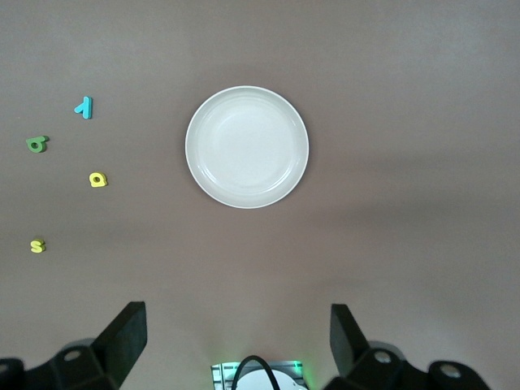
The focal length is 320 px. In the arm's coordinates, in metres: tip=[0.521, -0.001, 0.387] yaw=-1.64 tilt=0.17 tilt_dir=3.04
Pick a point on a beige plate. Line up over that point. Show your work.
Beige plate: pixel (247, 147)
Going straight down, the gripper lands at: (254, 166)
Error right in the image ≈ -0.012 m
Error up in the image ≈ 0.031 m
Image right, in the arm's axes = (cos(yaw), sin(yaw)) = (cos(-1.64), sin(-1.64)) = (-0.069, -0.998)
Image up, in the arm's axes = (-sin(yaw), cos(yaw)) = (0.998, -0.069)
Move = error right × image right + error up × image up = -0.012 × (-0.069, -0.998) + 0.031 × (0.998, -0.069) = (0.032, 0.010) m
Target = tip + move = (0.521, -0.001) + (0.032, 0.010) = (0.553, 0.009) m
Length of the move = √(0.032² + 0.010²) = 0.034 m
Lined up before the move (within 0.02 m)? 0.034 ≥ 0.02, so no
